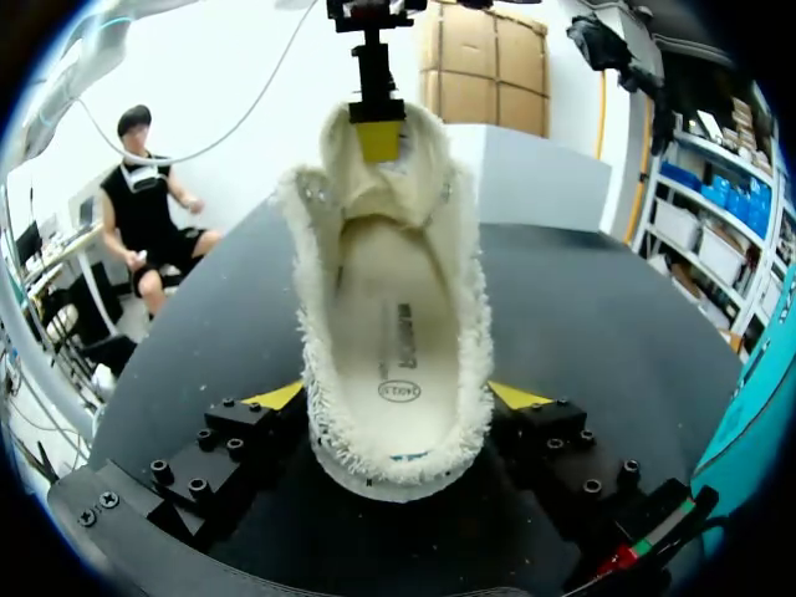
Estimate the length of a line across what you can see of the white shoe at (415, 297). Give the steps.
Actual size ~ 7.6 cm
Endpoints: (298, 315), (484, 287)
Size in the image = sqrt((484 - 298)**2 + (315 - 287)**2) = 188 px
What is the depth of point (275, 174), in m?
1.321
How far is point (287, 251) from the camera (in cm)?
26.6
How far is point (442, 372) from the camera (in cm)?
11.6
